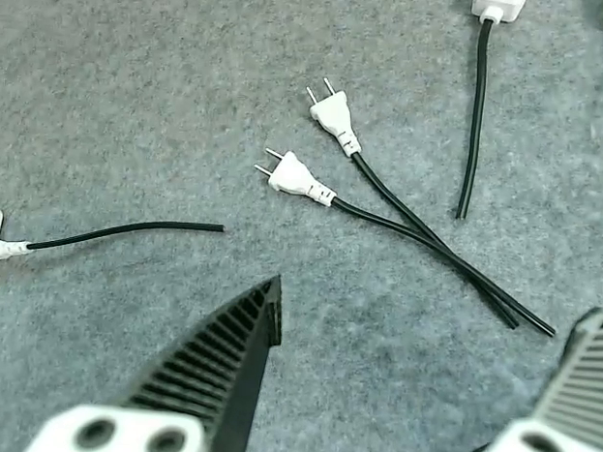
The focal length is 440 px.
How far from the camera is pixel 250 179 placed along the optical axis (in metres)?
0.274

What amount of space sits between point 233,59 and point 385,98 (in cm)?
11.2

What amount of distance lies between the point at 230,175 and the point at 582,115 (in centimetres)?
20.7

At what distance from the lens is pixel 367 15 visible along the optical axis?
298 millimetres

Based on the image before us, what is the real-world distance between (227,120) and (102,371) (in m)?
0.172

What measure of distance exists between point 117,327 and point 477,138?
0.774 ft

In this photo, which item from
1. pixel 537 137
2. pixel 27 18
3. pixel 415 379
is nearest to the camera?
pixel 415 379

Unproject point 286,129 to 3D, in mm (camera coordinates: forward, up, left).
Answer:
(281, 62, 9)

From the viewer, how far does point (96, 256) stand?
278mm

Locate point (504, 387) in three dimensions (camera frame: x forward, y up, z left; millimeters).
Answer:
(210, -77, -97)

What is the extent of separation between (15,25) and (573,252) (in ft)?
1.463

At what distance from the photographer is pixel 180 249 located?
268 mm

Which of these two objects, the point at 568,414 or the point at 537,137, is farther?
the point at 537,137

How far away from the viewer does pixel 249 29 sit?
0.315 meters

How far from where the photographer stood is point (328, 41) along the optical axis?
29.8 centimetres

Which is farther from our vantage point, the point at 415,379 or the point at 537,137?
the point at 537,137

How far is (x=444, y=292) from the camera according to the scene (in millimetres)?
229

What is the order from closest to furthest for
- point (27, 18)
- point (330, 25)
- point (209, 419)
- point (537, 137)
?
point (209, 419) → point (537, 137) → point (330, 25) → point (27, 18)

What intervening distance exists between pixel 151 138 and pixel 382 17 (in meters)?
0.177

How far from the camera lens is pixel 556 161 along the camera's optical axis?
0.790 feet

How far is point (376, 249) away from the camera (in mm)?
244

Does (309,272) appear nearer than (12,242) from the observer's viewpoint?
Yes

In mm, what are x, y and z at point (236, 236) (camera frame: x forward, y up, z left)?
(263, -6, 39)
